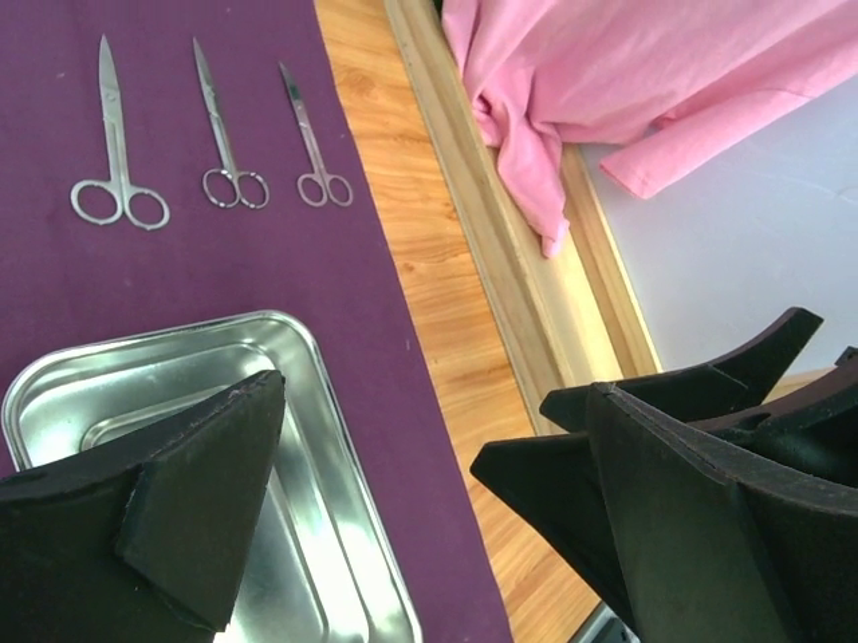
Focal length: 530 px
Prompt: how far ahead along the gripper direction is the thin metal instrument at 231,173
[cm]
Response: 23.8 cm

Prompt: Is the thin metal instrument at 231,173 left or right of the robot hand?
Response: Left

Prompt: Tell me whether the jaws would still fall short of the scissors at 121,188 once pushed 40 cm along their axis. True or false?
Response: False

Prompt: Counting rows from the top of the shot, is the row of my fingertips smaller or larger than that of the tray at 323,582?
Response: Smaller

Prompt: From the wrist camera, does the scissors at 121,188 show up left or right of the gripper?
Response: Left

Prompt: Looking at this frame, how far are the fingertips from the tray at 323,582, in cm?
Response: 24.2 cm

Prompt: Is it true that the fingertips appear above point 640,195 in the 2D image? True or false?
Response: False

